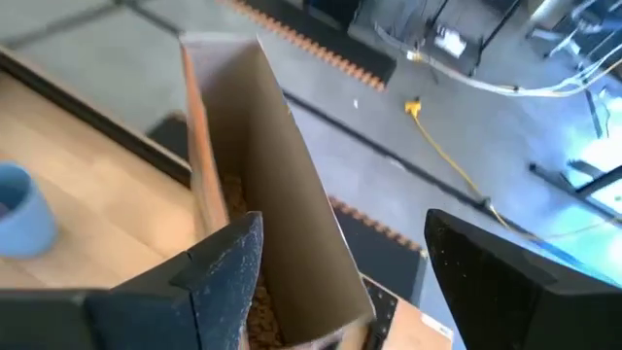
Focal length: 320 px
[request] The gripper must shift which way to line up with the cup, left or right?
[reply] Confirmed: left.
